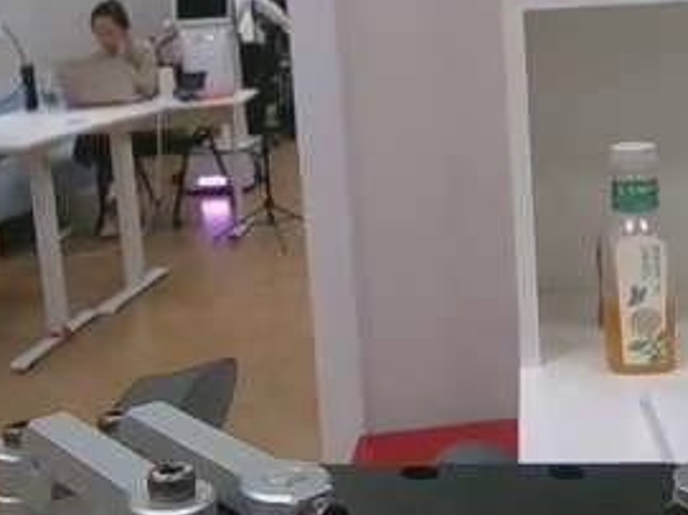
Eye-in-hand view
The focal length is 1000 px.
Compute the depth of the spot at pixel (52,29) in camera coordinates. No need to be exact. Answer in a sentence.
That's 20 feet.
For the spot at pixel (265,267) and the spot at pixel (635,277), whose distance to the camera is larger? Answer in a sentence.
I think the spot at pixel (265,267).
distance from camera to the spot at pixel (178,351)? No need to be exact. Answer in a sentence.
The depth is 11 feet.
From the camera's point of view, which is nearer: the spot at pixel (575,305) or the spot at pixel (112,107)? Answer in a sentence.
It looks like the spot at pixel (575,305) is nearer.
